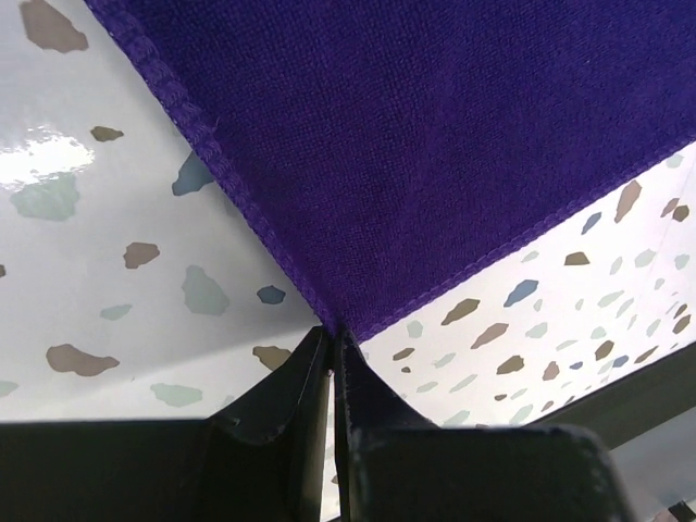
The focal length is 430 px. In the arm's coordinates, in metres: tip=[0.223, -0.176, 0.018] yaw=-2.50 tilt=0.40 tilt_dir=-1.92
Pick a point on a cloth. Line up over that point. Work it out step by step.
Cloth: at (395, 141)
Spot straight below the gripper: (322, 314)
Gap right in the picture ≈ 0.024 m
Gap up in the picture ≈ 0.063 m
Picture right, in the arm's axes = (cos(yaw), sin(yaw)) = (cos(-2.50), sin(-2.50)) = (-0.801, -0.598)
Picture up, in the arm's axes = (-sin(yaw), cos(yaw)) = (0.598, -0.801)
Move = gap right * picture right + gap up * picture up = 0.024 * (-0.801, -0.598) + 0.063 * (0.598, -0.801) = (0.018, -0.065) m
Goal = tip + move = (0.223, -0.176) + (0.018, -0.065) = (0.241, -0.241) m
Length of the move = sqrt(0.018^2 + (-0.065)^2) = 0.067 m
Already lined up (within 0.02 m)? 0.067 >= 0.02, so no
